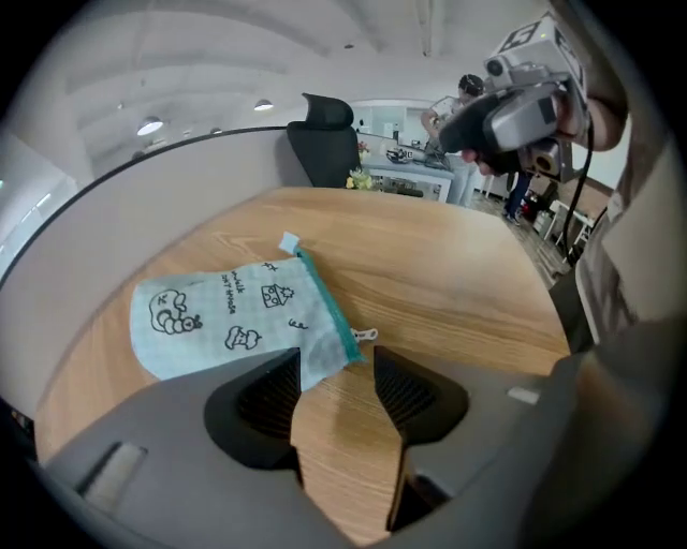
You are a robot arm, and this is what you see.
**distance from the pouch at pixel [224, 312] to point [290, 235]?**
14.9 cm

**the depth at the pouch at pixel [224, 312]?**
11.3 cm

**From the camera, how far is point [410, 203]?**
39.7 cm

**How far does the camera sit from point [292, 193]?**
51.4 cm

**Distance of point [292, 193] relative to point [263, 330]?**
51.6 cm

**What is the Euclidean distance between point [367, 406] and point [283, 148]?**
85.6 cm

**Judging from the image, how far is point [195, 349] from point [410, 203]?**
49.2 cm

